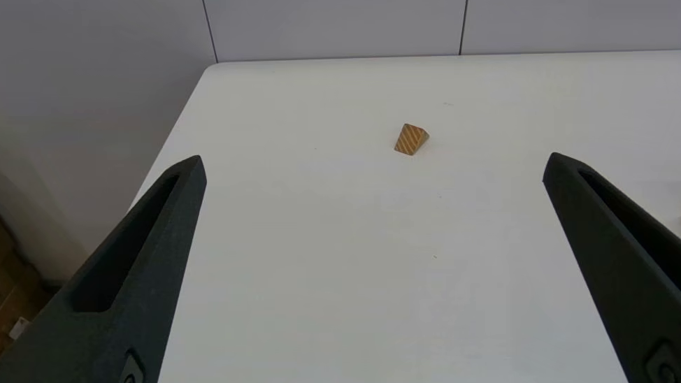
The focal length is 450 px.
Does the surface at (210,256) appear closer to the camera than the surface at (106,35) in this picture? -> Yep
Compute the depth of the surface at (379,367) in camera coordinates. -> The surface at (379,367) sits about 338 millimeters away.
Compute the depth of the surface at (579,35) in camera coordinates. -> Around 708 millimeters.
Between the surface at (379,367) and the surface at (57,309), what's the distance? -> approx 296 millimeters
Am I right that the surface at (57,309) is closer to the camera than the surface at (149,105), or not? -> Yep
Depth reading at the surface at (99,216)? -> Close to 997 millimeters.
